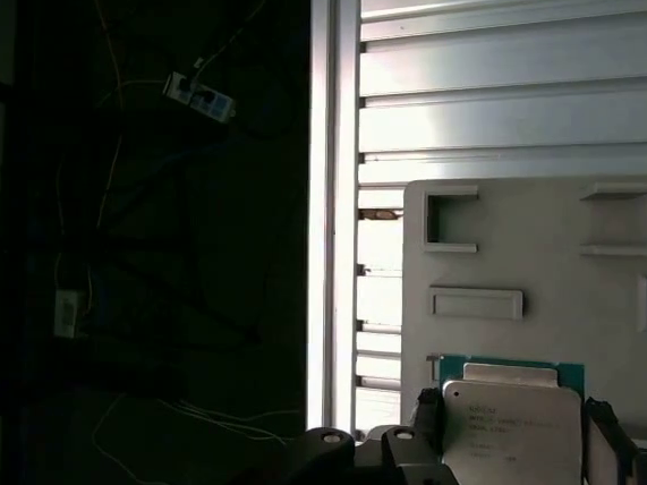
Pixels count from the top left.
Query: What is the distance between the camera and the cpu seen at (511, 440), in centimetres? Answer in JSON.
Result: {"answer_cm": 14.0}
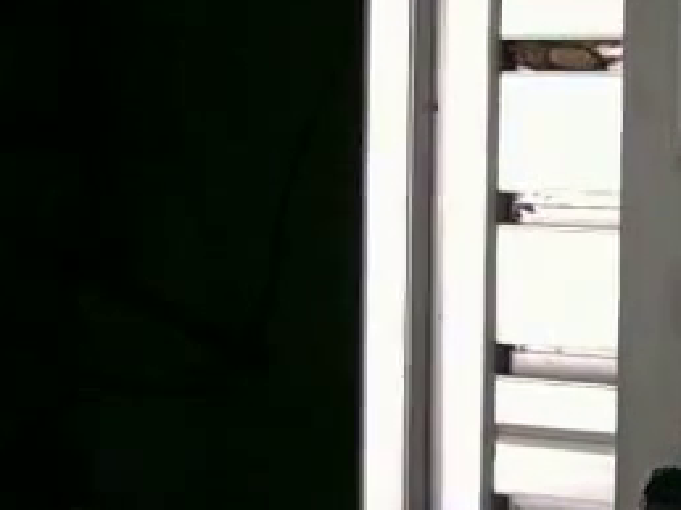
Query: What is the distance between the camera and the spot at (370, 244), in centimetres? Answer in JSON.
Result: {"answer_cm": 27.8}
